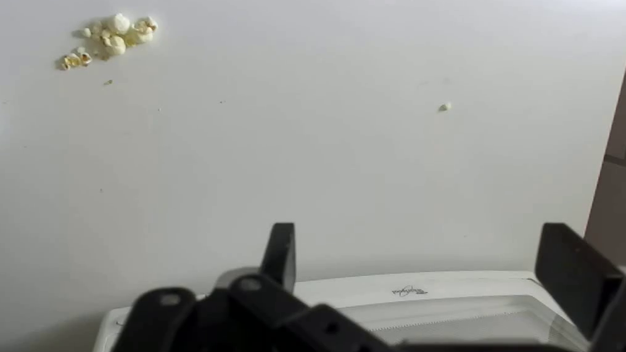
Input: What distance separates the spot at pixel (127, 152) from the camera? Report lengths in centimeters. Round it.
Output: The spot at pixel (127, 152) sits about 43cm away.
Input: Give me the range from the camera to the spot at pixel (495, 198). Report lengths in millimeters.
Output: About 560mm from the camera.
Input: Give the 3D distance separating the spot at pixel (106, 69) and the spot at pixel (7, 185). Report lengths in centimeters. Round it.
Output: Roughly 14cm in a straight line.
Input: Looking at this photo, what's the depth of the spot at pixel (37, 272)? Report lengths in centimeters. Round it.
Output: 44cm from the camera.
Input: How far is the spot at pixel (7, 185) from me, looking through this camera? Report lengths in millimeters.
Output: Looks like 414mm.
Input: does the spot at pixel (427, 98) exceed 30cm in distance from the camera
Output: yes
